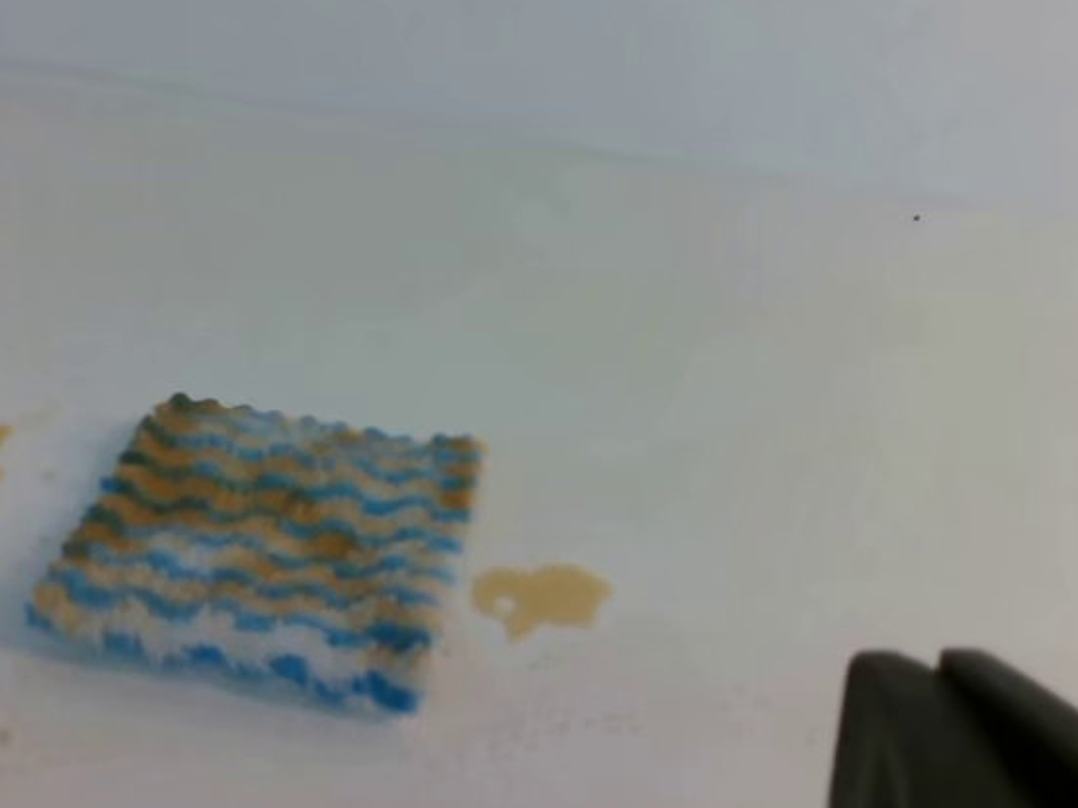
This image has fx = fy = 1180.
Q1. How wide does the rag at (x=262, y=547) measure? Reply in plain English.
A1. 103 mm wide.

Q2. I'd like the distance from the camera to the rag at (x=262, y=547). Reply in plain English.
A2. Maybe 330 mm.

